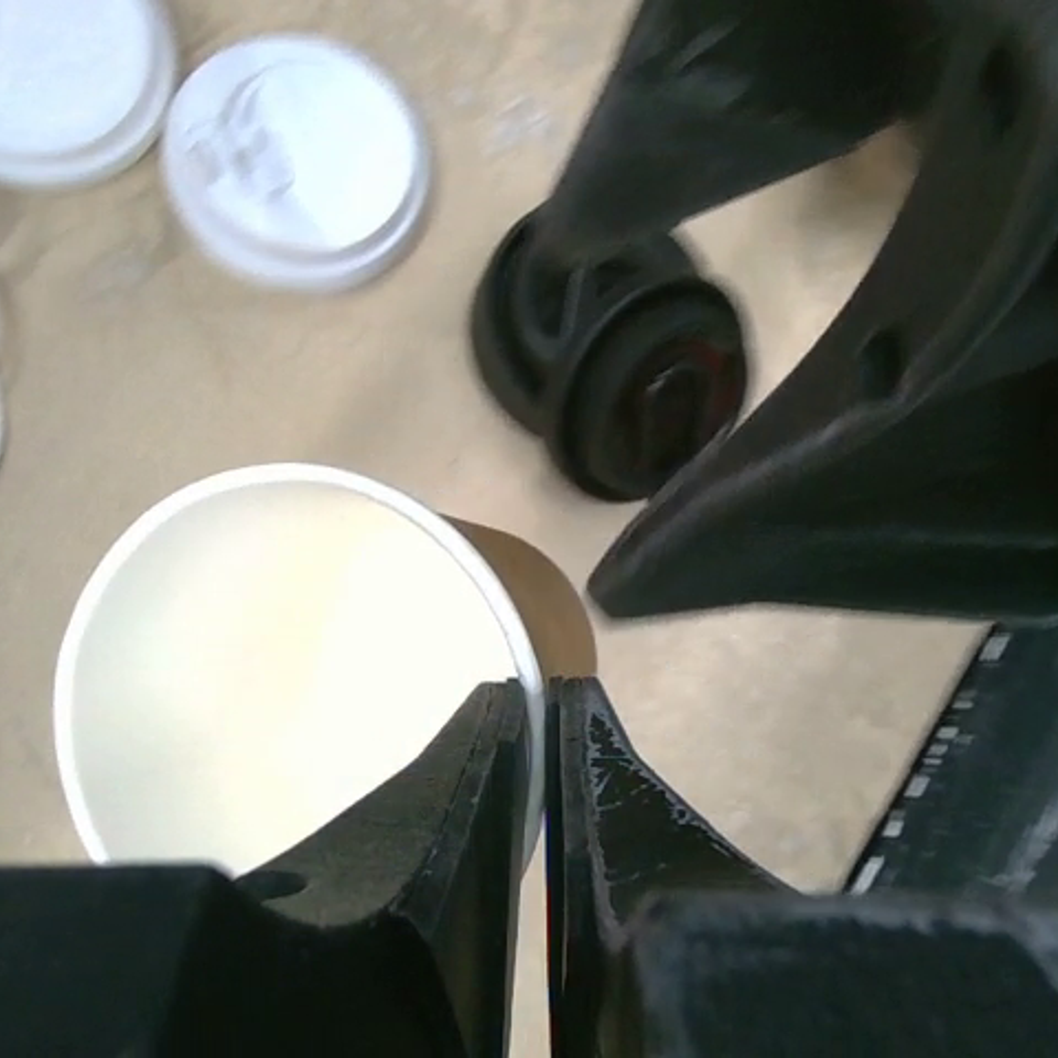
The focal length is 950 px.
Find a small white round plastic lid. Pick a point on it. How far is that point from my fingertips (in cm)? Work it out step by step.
Where the fingertips would meet: pixel (541, 699), depth ≈ 14.8 cm
Small white round plastic lid: pixel (294, 148), depth ≈ 32.5 cm
Ahead = object depth − fingertip depth = 32.5 − 14.8 = 17.7 cm
Right of the fingertips ≈ -9.5 cm
Down from the fingertips ≈ -15.9 cm
Distance = √(ahead² + right² + down²) = √(17.7² + (-9.5)² + (-15.9)²) = 25.6 cm
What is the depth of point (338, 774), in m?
0.18
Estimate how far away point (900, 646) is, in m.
0.40
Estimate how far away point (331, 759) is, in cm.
18.5
